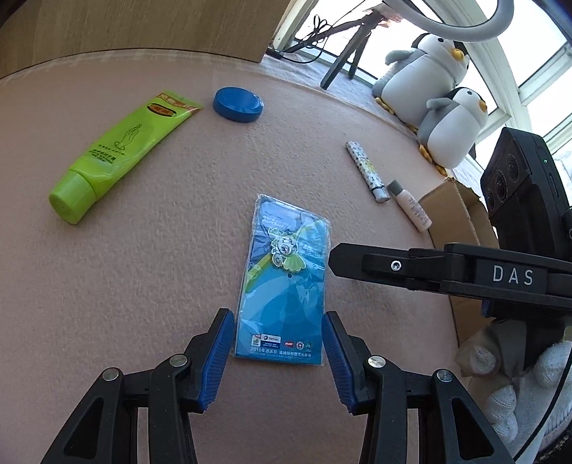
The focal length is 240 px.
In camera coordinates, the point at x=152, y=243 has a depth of 12.5 cm.
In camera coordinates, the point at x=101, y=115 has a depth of 14.5 cm.
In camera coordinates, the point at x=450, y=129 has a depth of 36.9 cm.
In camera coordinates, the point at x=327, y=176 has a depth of 22.6 cm.
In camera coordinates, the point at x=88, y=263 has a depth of 10.1 cm.
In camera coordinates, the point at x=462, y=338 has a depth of 21.5 cm.
